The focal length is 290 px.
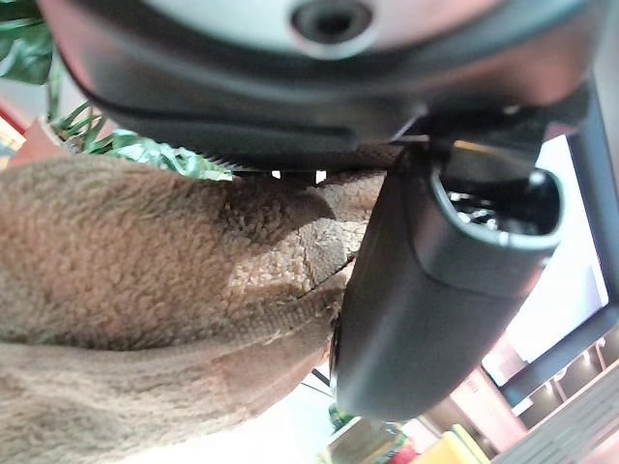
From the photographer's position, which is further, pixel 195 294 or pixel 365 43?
pixel 195 294

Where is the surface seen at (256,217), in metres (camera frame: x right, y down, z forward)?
(-0.017, -0.007, 0.073)

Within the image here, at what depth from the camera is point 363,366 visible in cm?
7.5

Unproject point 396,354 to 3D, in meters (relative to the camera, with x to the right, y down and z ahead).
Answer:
(0.017, 0.025, 0.070)

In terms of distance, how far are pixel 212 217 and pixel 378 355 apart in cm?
5.1

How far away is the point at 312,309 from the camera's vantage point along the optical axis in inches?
2.96

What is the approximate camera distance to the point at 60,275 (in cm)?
6.8

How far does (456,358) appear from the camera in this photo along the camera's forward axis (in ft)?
0.22

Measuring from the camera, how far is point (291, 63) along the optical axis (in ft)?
0.15

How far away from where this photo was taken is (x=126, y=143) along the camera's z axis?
729 millimetres

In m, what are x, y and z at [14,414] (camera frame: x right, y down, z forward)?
(-0.076, 0.041, 0.071)

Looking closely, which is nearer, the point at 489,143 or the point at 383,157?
the point at 489,143

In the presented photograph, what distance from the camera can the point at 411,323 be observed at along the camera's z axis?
64 mm

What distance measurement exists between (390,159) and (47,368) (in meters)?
0.10

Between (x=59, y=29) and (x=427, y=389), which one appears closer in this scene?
(x=59, y=29)

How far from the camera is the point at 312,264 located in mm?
78

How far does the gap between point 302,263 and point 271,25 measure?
5.0 cm

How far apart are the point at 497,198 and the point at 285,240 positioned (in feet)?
0.16

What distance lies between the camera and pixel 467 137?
54 millimetres
